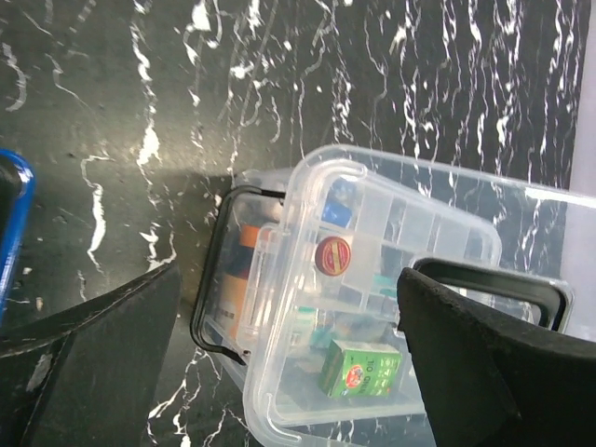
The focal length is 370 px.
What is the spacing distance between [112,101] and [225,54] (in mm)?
99

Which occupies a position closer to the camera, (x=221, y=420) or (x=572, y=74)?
(x=221, y=420)

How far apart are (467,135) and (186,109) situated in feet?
1.215

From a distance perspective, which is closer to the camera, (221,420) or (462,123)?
(221,420)

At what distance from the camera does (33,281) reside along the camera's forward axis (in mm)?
245

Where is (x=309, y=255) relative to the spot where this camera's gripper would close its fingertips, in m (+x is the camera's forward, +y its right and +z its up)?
(0.058, 0.012, 0.002)

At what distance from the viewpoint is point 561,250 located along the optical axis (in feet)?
2.162

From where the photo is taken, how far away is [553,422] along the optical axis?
61 millimetres

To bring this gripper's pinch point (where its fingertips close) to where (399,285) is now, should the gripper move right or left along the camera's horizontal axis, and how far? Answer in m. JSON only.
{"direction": "right", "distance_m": 0.044}

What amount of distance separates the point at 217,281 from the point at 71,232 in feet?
0.384

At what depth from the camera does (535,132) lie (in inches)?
22.39

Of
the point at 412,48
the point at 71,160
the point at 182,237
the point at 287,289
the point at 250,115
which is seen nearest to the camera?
the point at 287,289

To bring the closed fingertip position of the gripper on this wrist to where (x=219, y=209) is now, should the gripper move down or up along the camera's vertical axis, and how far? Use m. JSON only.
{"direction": "up", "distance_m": 0.033}

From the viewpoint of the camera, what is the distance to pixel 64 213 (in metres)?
0.251

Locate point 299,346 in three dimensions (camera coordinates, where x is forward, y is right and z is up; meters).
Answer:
(0.211, 0.005, -0.070)

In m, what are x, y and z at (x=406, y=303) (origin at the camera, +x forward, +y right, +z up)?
(0.135, 0.042, -0.028)

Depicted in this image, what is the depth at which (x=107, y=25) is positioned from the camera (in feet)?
0.827

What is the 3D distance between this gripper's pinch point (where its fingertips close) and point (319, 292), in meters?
0.069

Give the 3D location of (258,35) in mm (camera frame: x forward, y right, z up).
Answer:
(311, -28, 163)

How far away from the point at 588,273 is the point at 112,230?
791 mm

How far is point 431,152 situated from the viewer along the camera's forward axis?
44.3cm

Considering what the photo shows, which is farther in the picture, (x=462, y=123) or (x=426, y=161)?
(x=462, y=123)

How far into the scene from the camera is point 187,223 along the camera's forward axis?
11.69 inches

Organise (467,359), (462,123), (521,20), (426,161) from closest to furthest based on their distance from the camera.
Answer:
(467,359)
(426,161)
(462,123)
(521,20)

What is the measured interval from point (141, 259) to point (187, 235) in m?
0.040

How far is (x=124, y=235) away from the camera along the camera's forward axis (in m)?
0.273
